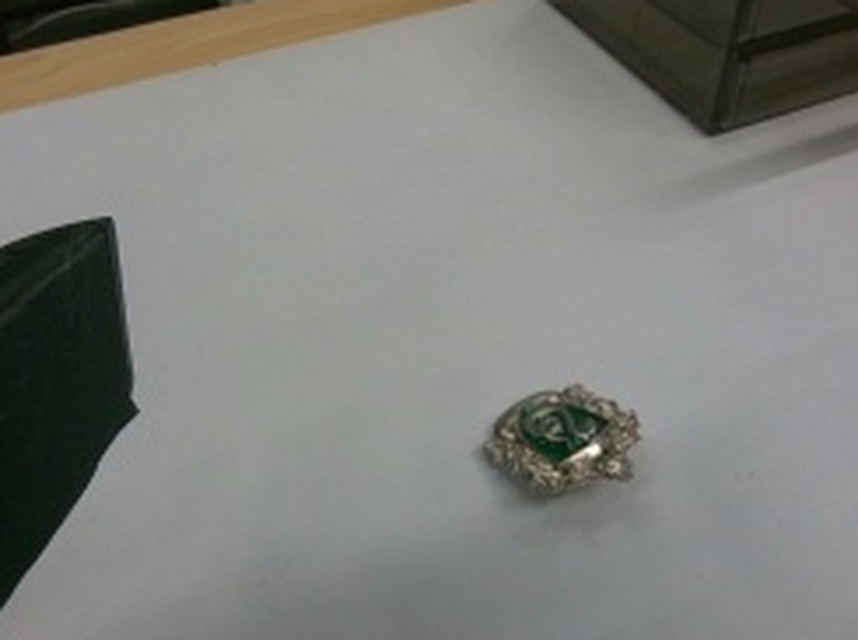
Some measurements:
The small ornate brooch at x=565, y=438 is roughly 0.037 m across.
